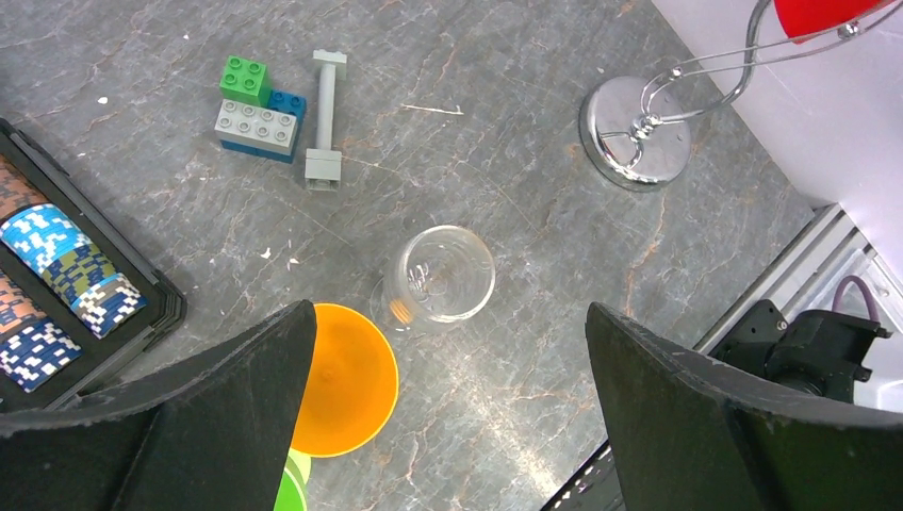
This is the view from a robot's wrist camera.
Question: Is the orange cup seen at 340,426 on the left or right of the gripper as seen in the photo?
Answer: Left.

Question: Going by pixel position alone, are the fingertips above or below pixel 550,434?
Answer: Above.

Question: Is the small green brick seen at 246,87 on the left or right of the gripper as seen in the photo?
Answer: Left.

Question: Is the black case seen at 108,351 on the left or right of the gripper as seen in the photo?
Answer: Left.

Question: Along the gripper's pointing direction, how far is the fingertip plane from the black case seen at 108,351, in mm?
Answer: 78 millimetres.

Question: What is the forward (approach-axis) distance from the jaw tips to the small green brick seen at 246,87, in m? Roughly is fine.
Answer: 0.28 metres.

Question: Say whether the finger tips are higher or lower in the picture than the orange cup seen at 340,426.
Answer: Higher.

